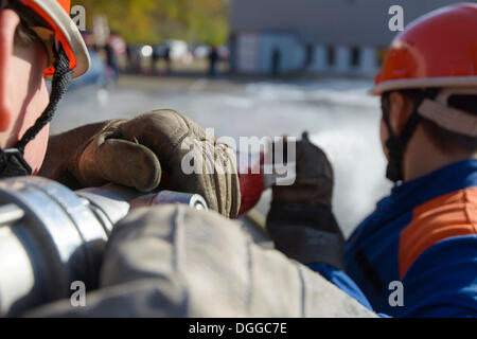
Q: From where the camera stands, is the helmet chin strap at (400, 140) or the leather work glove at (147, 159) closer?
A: leather work glove
